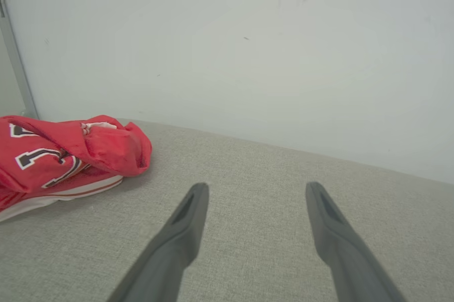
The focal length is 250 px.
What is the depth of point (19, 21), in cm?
57.9
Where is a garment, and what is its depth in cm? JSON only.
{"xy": [47, 160], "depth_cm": 21.3}
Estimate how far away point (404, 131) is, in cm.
61.1
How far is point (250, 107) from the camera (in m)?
0.628
